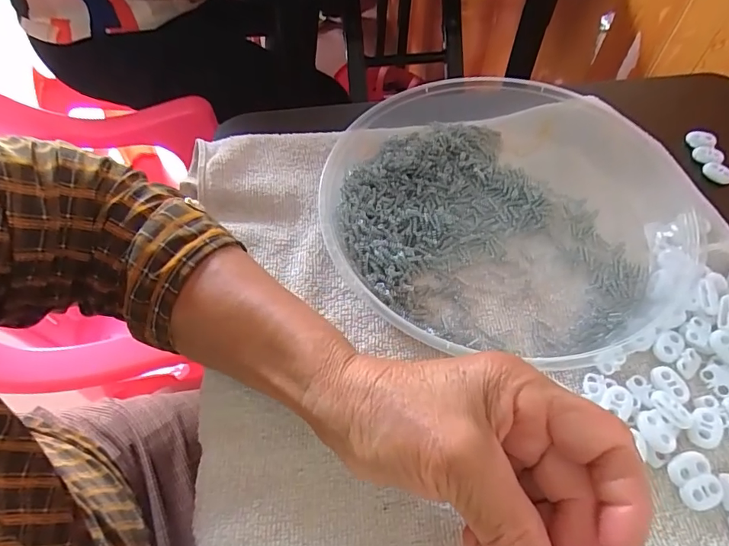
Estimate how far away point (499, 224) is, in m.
0.30
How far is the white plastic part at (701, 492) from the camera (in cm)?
23.0
